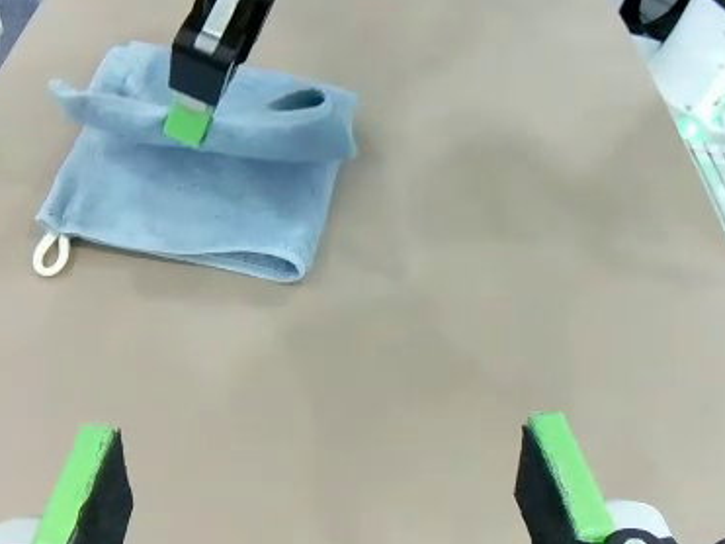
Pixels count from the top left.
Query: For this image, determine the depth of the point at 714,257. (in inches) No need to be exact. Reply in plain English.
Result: The range from the camera to the point at 714,257 is 20 inches.
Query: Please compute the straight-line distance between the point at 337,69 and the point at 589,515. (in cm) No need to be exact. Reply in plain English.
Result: As the crow flies, the point at 337,69 to the point at 589,515 is 51 centimeters.
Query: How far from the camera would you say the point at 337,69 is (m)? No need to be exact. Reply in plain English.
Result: The distance between the lens and the point at 337,69 is 0.57 meters.
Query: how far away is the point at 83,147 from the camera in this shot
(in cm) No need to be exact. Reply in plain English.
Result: From where the picture was taken, the point at 83,147 is about 46 centimeters away.
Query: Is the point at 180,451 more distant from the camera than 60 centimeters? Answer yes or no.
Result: no
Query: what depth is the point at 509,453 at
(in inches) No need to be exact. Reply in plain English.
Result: The estimated depth of the point at 509,453 from the camera is 15 inches.
